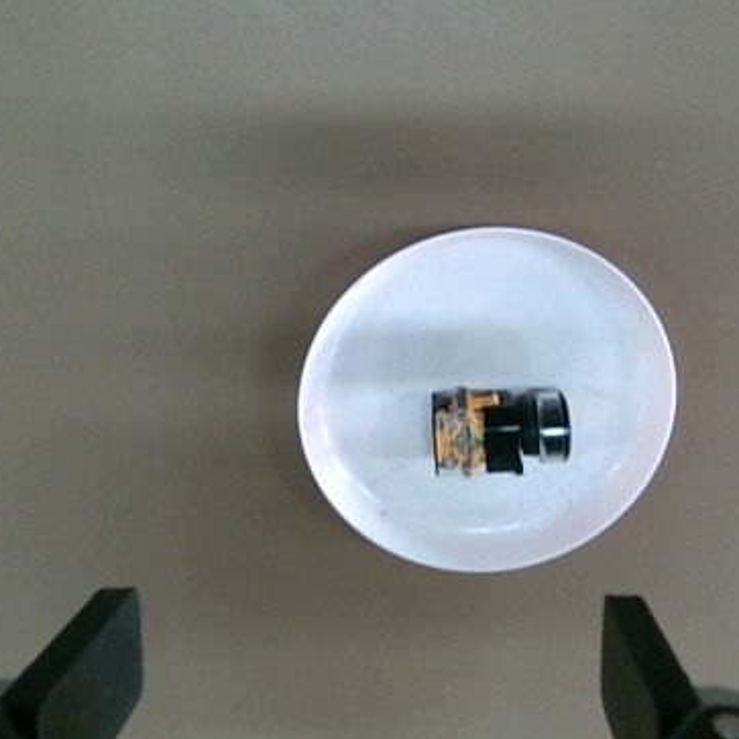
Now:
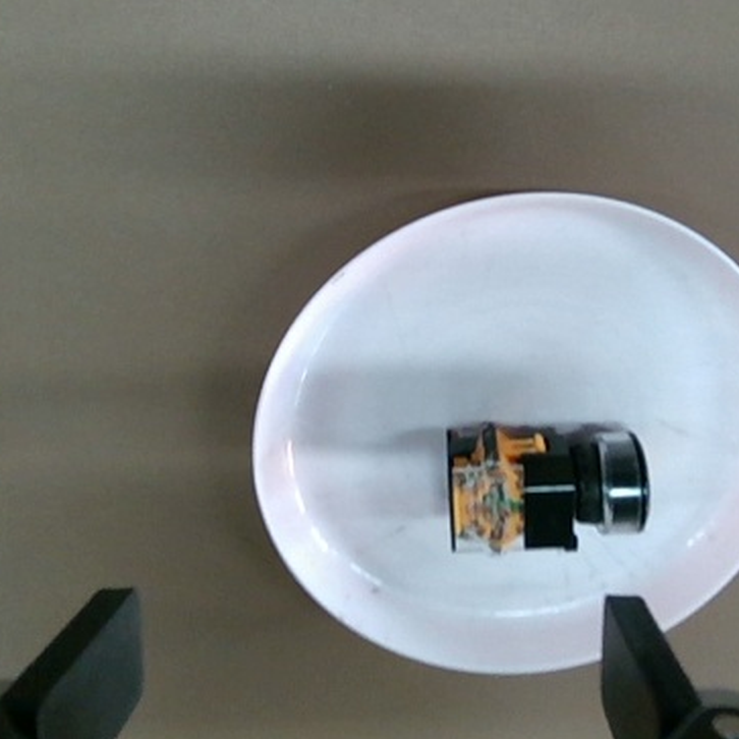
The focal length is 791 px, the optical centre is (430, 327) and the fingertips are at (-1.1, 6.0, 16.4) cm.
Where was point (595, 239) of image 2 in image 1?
[532, 259]
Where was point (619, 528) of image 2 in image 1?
[551, 458]
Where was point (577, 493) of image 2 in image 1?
[521, 432]
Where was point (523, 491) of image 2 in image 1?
[484, 431]
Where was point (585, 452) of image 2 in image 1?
[527, 405]
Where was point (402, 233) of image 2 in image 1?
[397, 256]
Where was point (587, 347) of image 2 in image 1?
[529, 333]
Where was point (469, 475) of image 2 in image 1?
[446, 420]
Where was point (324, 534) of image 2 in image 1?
[347, 469]
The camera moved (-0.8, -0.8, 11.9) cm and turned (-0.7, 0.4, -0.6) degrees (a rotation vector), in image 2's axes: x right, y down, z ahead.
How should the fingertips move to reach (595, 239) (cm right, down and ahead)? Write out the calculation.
Same point in image 1: (532, 259)
Lens distortion: small
Without the rotation = (532, 259) rotated by (0.7, -0.4, 0.6) degrees = (527, 250)
Parallax in x = 527 - 595 = -68 px
Pixels from centre = 527 - 430 = 97 px
Depth = (focal length * move right - pixels from centre * move ahead) / parallax = (791 * (-0.8) - 97 * 11.9) / (-68) = (-632.8 - 1154.3) / (-68) = -1787.1 / (-68) = 26.3 cm
Right of the camera = (x - centre x) * depth / focal length = (595 - 430) * 26.3 / 791 = 5.5 cm
Down from the camera = (y - centre y) * depth / focal length = (239 - 327) * 26.3 / 791 = -2.9 cm
Offset = (right, down, depth) - fingertips = (5.5, -2.9, 26.3) - (-1.1, 6.0, 16.4) = (6.6, -8.9, 9.9) cm
Would closing now pinch that exact spot? no
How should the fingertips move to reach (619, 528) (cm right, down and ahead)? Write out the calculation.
Same point in image 1: (551, 458)
Lens distortion: small
Without the rotation = (551, 458) rotated by (0.7, -0.4, 0.6) degrees = (544, 449)
Parallax in y = 449 - 528 = -79 px
Pixels from centre = 449 - 327 = 122 px
Depth = (focal length * move down - pixels from centre * move ahead) / parallax = (791 * (-0.8) - 122 * 11.9) / (-79) = (-632.8 - 1451.8) / (-79) = -2084.6 / (-79) = 26.4 cm
Right of the camera = (x - centre x) * depth / focal length = (619 - 430) * 26.4 / 791 = 6.3 cm
Down from the camera = (y - centre y) * depth / focal length = (528 - 327) * 26.4 / 791 = 6.7 cm
Offset = (right, down, depth) - fingertips = (6.3, 6.7, 26.4) - (-1.1, 6.0, 16.4) = (7.4, 0.7, 10.0) cm
Would closing now pinch that exact spot? no
